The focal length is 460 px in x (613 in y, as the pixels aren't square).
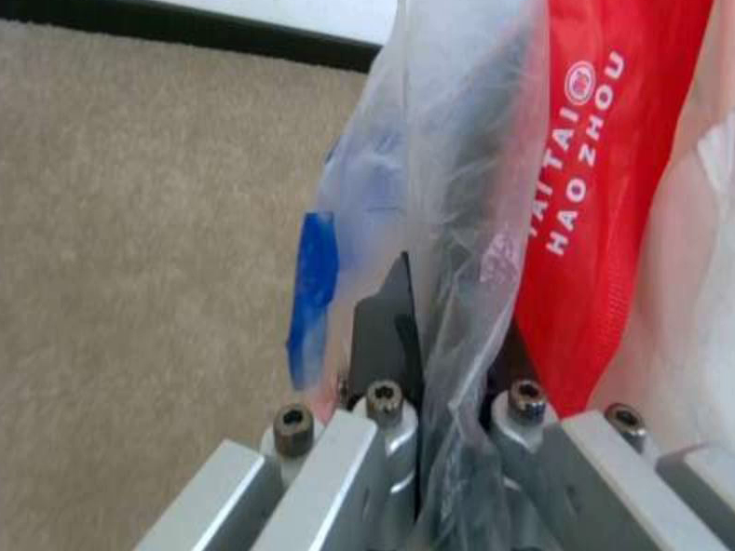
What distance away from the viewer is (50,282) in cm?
51.0

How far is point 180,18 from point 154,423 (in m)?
0.45

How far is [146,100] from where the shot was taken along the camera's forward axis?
0.66 m

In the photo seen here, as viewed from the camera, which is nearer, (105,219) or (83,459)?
(83,459)

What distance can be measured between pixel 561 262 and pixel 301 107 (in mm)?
684

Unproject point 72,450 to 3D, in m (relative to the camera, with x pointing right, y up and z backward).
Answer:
(-0.291, -0.130, -0.452)

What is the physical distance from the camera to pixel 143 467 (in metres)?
0.47

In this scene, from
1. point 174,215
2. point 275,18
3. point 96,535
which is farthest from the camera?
point 275,18

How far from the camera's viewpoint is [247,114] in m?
0.72

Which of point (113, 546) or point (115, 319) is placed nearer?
point (113, 546)

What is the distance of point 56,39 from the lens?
64.3 centimetres

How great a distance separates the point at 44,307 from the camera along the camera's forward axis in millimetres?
497

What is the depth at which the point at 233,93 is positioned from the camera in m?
0.73

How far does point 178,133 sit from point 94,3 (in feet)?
0.54

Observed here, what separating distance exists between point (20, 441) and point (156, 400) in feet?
0.39

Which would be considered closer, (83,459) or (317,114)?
(83,459)

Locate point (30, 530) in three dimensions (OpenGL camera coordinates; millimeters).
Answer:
(-305, -174, -414)

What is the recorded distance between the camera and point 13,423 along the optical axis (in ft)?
1.46

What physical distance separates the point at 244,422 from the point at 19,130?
389 mm

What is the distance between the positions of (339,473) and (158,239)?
0.57 metres

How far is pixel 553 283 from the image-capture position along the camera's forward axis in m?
0.14

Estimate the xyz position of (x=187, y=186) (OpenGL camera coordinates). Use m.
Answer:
(-0.244, 0.091, -0.629)

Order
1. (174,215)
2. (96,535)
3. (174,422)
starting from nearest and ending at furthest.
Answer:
(96,535) < (174,422) < (174,215)
